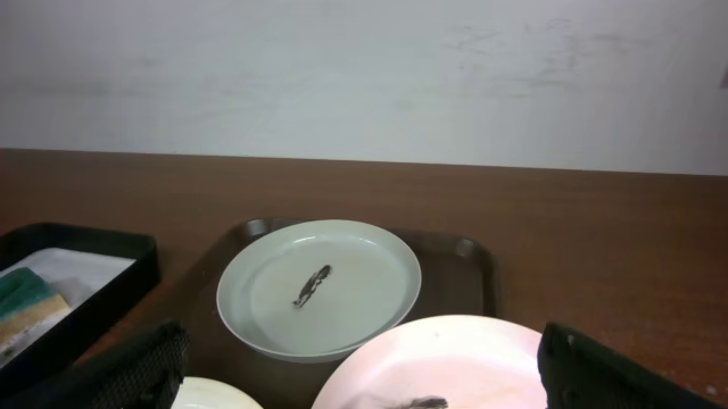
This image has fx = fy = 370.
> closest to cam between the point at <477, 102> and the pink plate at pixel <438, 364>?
pink plate at pixel <438, 364>
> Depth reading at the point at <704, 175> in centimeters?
55.2
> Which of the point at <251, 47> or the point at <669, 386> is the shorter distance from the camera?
point at <669, 386>
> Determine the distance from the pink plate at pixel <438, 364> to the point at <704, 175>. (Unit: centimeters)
55.9
